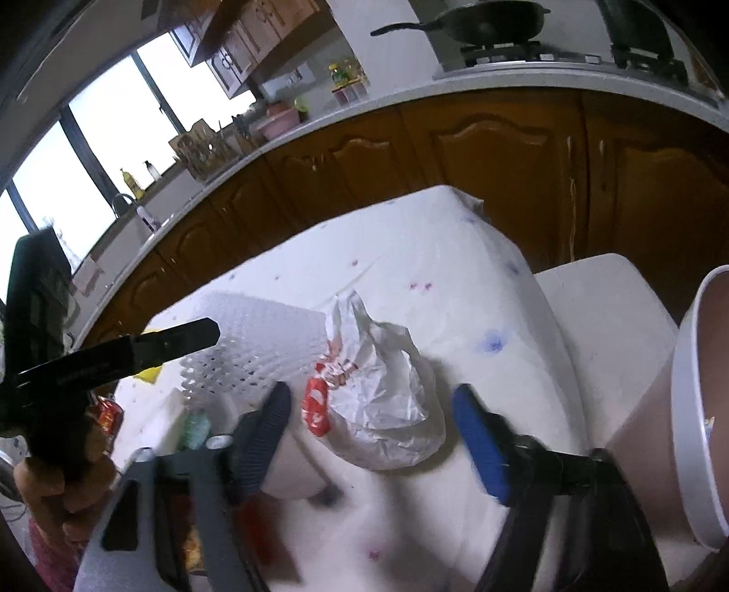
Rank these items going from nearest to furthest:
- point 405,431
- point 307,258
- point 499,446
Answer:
1. point 499,446
2. point 405,431
3. point 307,258

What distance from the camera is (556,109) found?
12.96 inches

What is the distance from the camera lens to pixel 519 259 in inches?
8.48

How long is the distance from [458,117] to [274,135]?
1.45 meters

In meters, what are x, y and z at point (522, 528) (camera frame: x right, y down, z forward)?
(0.036, 0.050, 0.043)

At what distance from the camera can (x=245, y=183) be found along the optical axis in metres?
1.19

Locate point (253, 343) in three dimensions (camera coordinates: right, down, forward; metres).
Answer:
(-0.079, 0.021, 0.178)

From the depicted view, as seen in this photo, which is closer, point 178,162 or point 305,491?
point 305,491

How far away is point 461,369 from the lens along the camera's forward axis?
15.7cm

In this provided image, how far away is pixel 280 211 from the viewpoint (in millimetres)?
1333

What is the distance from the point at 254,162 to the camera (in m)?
1.18

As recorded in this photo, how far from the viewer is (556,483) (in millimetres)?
54

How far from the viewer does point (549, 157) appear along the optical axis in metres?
0.42

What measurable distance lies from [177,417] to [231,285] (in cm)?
22.8

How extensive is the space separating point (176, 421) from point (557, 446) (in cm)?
28.8

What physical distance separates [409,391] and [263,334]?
0.11m

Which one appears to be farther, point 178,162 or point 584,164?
point 178,162

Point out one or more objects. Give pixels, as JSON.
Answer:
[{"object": "pink-lined white trash bin", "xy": [702, 409]}]
